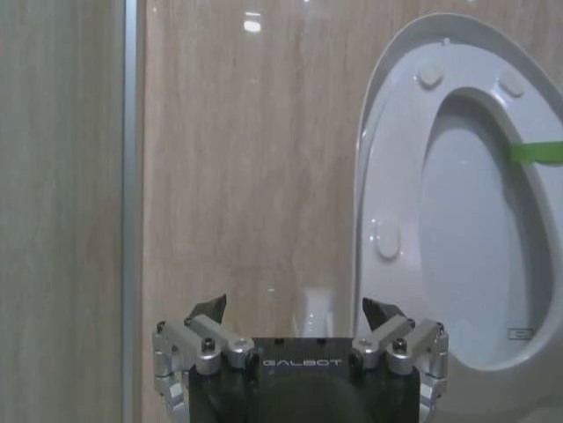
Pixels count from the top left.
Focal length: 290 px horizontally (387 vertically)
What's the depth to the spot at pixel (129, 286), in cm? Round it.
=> 67
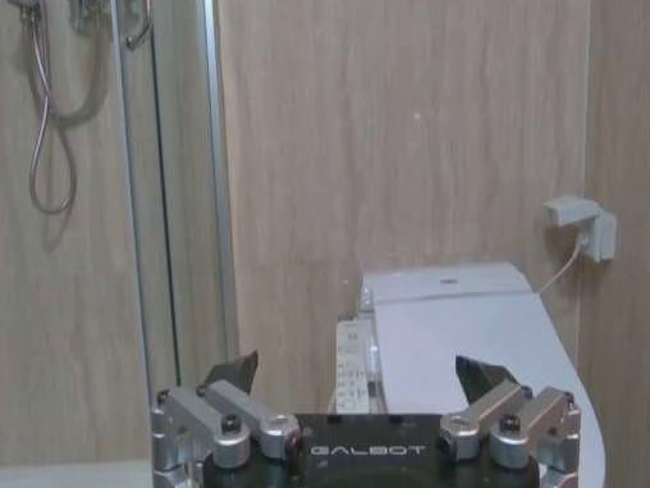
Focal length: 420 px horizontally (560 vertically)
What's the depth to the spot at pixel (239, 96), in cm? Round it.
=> 122
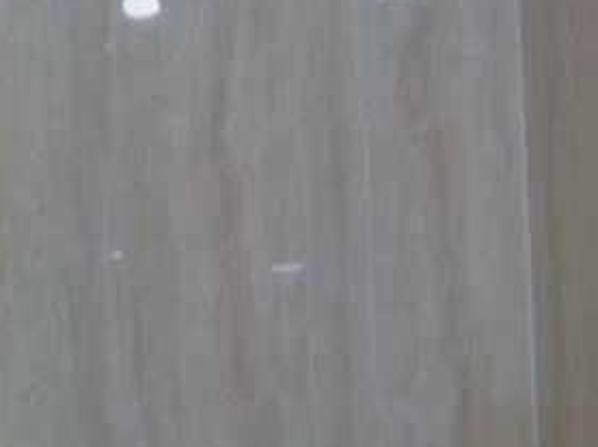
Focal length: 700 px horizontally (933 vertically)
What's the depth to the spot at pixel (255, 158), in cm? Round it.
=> 73
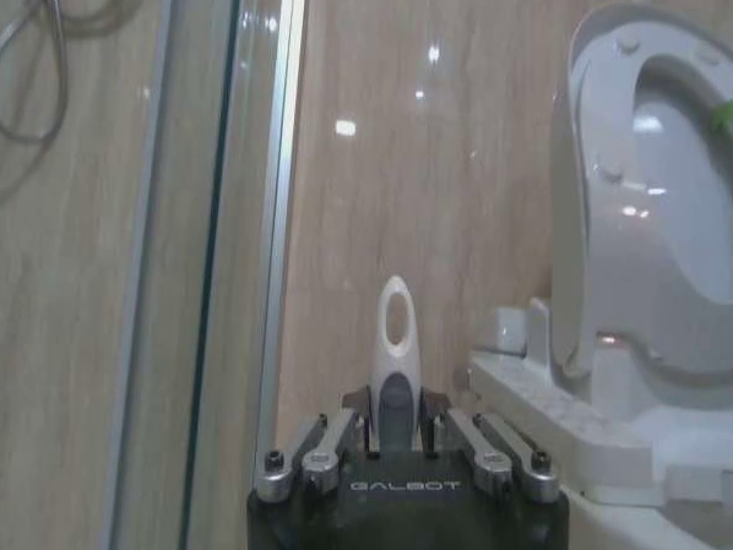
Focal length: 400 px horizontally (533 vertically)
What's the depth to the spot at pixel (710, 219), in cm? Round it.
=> 59
